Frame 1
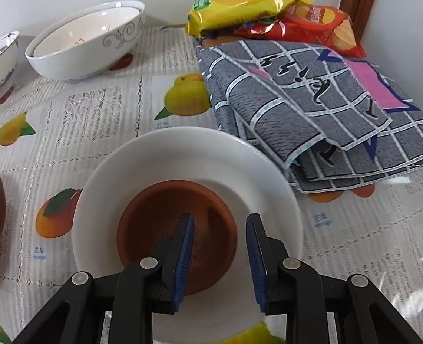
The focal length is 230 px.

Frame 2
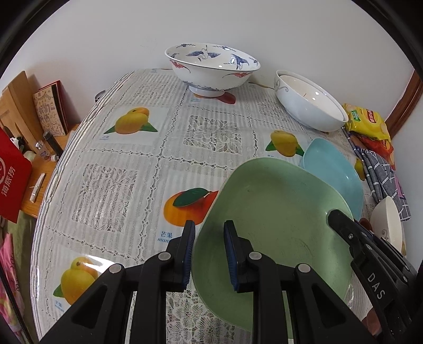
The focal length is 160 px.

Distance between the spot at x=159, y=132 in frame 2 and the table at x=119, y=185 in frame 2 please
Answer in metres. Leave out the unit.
0.095

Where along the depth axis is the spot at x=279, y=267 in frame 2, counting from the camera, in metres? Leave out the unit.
0.073

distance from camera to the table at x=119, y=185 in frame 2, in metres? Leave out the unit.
0.170

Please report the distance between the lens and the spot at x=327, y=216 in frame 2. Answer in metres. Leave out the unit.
0.132

